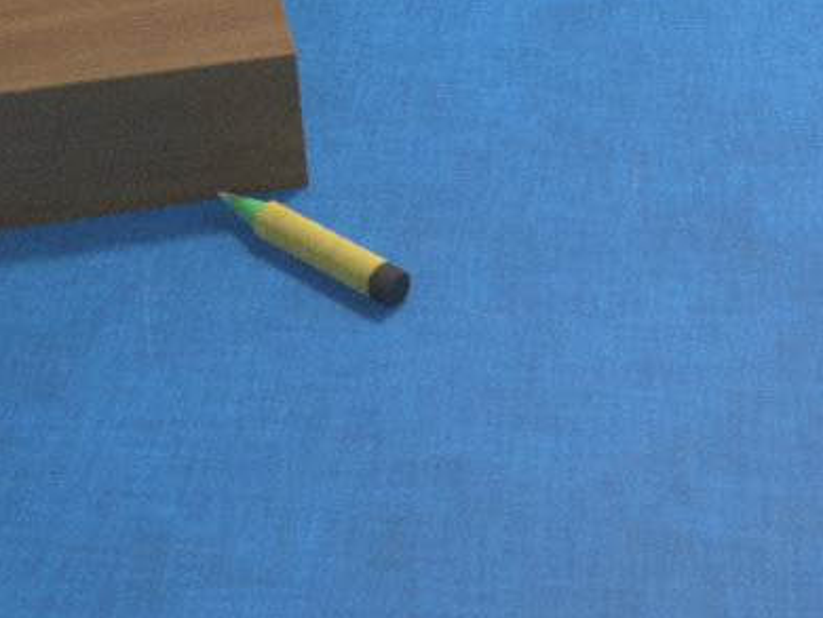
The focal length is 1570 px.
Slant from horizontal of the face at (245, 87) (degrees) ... 90
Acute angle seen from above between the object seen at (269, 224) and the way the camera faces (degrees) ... 47
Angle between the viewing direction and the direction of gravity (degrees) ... 49
